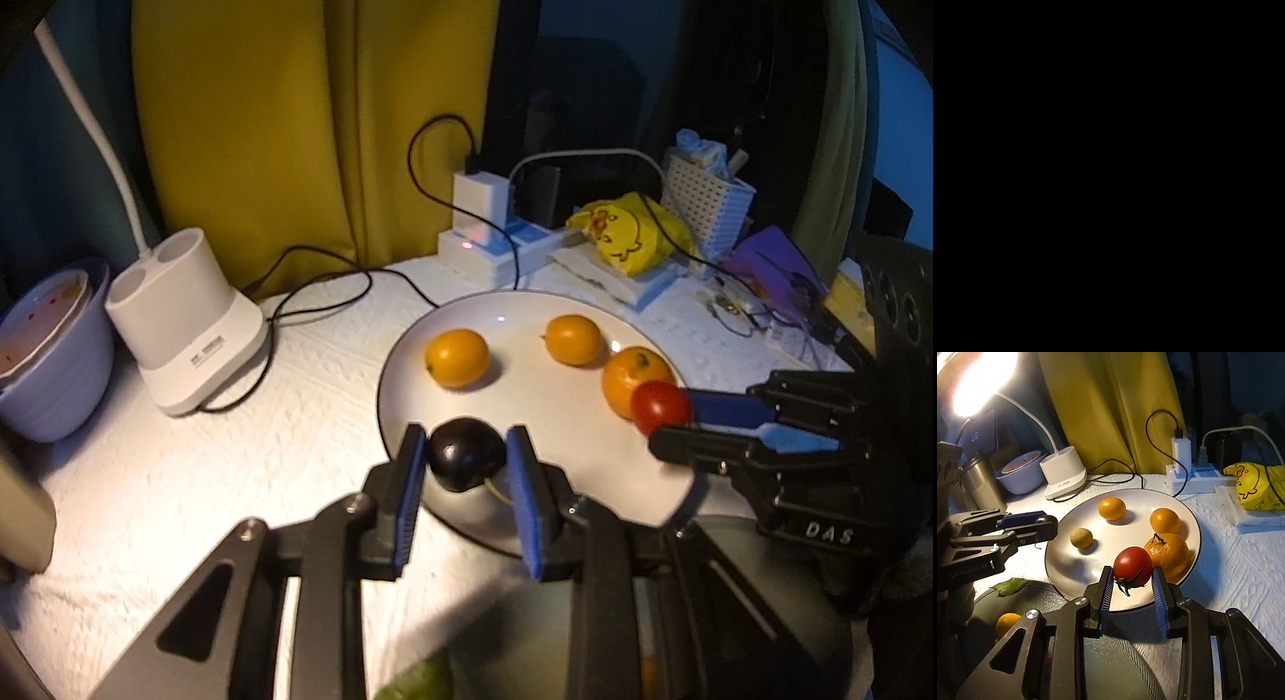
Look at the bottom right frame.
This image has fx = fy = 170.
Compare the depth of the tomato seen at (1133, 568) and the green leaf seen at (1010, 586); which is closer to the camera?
The tomato.

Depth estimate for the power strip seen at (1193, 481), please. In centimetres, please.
24.7cm.

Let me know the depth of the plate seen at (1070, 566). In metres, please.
0.181m.

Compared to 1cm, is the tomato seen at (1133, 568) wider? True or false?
True.

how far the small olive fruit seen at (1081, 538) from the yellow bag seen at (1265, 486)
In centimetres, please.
23.7cm.

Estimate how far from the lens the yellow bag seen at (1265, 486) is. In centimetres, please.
15.1cm.

